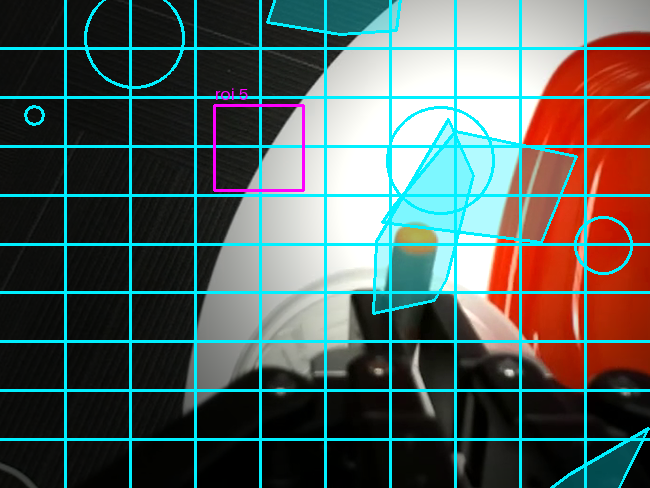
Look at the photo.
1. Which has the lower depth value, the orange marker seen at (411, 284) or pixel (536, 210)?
orange marker seen at (411, 284)
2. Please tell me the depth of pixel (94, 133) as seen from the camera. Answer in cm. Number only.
111.5
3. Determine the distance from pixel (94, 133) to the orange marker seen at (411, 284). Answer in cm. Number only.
105.2
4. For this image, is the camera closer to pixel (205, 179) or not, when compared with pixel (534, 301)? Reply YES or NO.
NO.
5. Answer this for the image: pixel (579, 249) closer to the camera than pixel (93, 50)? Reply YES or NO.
YES.
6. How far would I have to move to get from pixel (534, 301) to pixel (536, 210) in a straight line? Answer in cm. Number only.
4.4
